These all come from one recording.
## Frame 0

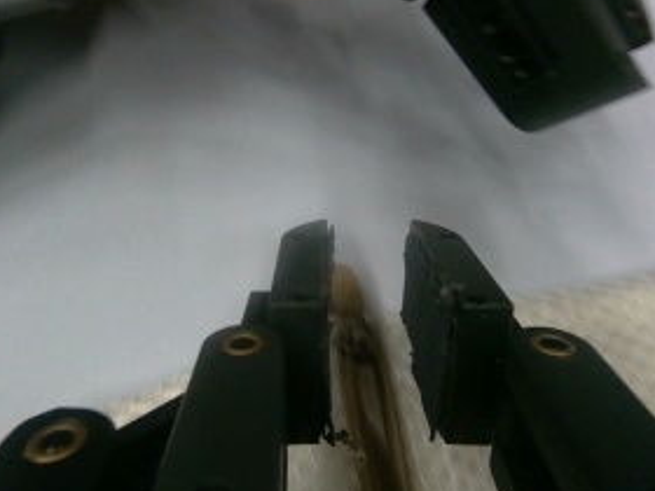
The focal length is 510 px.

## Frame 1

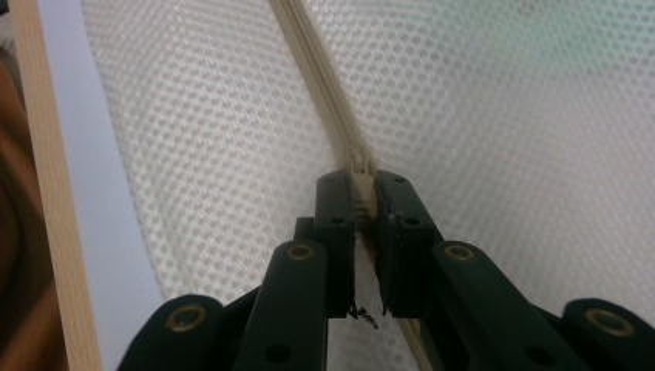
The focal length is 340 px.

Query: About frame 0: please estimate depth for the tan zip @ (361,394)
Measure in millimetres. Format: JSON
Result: {"result_mm": 114}
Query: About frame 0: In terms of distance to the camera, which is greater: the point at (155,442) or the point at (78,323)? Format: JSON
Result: {"result": "point at (78,323)"}
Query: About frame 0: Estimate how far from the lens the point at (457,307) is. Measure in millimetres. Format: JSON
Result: {"result_mm": 70}
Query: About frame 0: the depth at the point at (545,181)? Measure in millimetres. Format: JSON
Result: {"result_mm": 141}
